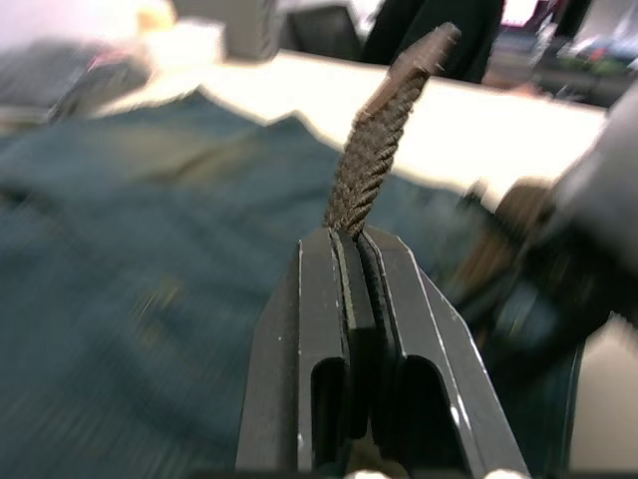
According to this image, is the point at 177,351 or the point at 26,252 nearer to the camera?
the point at 177,351

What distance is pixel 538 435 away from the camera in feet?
0.581

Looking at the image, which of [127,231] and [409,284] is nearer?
[409,284]

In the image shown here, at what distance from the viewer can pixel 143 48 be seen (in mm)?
596

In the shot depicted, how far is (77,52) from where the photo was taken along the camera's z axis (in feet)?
1.599

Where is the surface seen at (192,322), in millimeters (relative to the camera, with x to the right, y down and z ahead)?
(-67, 45, 210)

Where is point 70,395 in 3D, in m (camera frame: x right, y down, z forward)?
(-0.108, 0.069, 0.171)

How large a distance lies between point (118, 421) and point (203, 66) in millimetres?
648

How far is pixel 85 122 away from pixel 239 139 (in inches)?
6.65

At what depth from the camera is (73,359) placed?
18.5cm

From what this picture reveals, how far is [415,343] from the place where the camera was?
0.059 metres

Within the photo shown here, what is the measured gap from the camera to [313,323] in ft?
0.200

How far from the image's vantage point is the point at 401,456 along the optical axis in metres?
0.063

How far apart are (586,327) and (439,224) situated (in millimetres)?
200

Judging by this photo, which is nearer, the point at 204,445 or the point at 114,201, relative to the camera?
the point at 204,445

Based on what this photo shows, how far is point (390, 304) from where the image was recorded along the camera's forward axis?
6.4 centimetres
